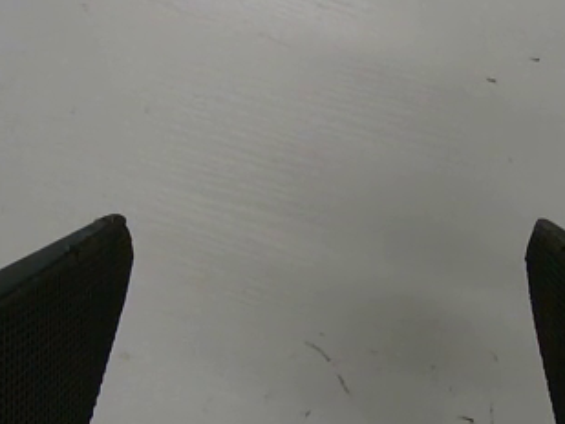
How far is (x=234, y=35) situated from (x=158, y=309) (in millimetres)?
147

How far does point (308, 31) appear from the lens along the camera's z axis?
1.086 ft

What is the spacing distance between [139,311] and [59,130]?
0.101 meters

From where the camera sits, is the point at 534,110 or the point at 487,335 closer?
the point at 534,110

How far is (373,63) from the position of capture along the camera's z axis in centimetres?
33.0

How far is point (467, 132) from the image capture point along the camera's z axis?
0.331m

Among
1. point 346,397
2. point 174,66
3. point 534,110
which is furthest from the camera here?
point 346,397

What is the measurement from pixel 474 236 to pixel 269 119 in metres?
0.115

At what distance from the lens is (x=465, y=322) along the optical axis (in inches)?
14.07

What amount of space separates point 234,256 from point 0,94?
141 mm

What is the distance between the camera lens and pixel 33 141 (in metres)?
0.369

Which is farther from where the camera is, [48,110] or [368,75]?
[48,110]

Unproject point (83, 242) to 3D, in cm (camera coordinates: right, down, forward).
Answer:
(-3.5, 0.5, 13.1)

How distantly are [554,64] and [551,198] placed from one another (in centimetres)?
6.4

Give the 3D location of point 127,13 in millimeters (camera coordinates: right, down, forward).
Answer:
(-74, -95, 343)

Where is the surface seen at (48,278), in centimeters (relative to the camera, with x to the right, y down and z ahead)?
(-3.6, 1.0, 11.5)

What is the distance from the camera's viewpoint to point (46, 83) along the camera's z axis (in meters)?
0.360

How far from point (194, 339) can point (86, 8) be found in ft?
0.572

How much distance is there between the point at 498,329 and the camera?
14.00 inches

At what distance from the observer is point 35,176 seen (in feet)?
1.227

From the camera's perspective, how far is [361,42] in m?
0.328

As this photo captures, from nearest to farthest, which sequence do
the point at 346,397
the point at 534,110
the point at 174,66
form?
the point at 534,110 → the point at 174,66 → the point at 346,397

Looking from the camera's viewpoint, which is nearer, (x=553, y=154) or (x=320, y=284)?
(x=553, y=154)
